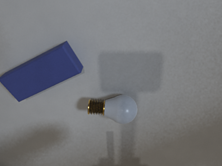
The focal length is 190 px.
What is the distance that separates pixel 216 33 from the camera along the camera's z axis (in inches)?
7.03

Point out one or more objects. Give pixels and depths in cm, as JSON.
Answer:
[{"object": "bulb", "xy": [115, 108], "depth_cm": 19.0}, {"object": "block", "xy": [41, 72], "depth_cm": 18.3}]

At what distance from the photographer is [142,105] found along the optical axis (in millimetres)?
219

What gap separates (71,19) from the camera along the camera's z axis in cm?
17.7

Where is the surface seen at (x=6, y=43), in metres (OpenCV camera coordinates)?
(-0.098, -0.037, 0.190)

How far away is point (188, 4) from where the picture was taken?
16.8 cm

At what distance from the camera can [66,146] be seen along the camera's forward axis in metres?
0.25

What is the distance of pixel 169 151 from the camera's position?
25.4 centimetres

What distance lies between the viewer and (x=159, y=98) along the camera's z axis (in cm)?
21.4

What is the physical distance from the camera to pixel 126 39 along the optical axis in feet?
0.60

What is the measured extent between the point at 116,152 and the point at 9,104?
14.5cm

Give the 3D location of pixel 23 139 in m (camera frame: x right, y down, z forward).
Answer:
(-0.111, 0.072, 0.247)
